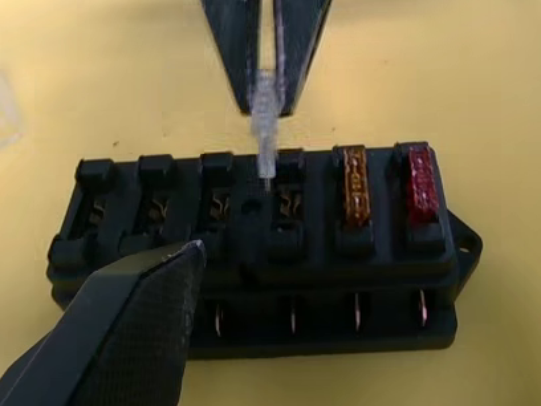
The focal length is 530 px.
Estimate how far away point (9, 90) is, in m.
0.191
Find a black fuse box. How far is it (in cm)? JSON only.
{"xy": [345, 258], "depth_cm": 11.1}
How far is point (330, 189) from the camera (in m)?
0.122
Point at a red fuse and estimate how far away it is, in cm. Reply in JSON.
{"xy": [420, 183], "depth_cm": 11.6}
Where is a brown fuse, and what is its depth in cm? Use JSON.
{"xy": [356, 187], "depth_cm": 11.6}
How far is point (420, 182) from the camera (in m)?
0.116
